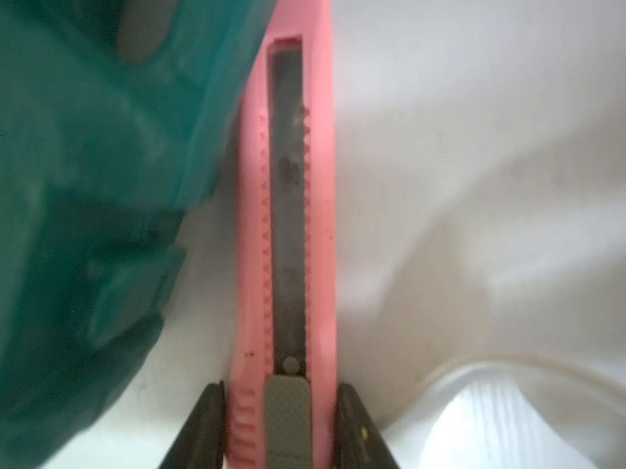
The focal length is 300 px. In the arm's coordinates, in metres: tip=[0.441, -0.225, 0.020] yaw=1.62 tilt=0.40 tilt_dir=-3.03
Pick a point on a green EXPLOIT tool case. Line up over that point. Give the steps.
Green EXPLOIT tool case: at (50, 89)
Where the gripper would land: (280, 399)
Error right in the picture ≈ -0.029 m
Error up in the picture ≈ 0.073 m
Picture right, in the arm's axes = (cos(yaw), sin(yaw)) = (cos(1.62), sin(1.62)) = (-0.049, 0.999)
Picture up, in the arm's axes = (-sin(yaw), cos(yaw)) = (-0.999, -0.049)
Move = error right * picture right + error up * picture up = -0.029 * (-0.049, 0.999) + 0.073 * (-0.999, -0.049) = (-0.072, -0.033) m
New position = tip + move = (0.441, -0.225) + (-0.072, -0.033) = (0.369, -0.258) m
Length of the move = sqrt((-0.072)^2 + (-0.033)^2) = 0.079 m
Lined up to begin with (within 0.02 m)? 0.079 >= 0.02, so no
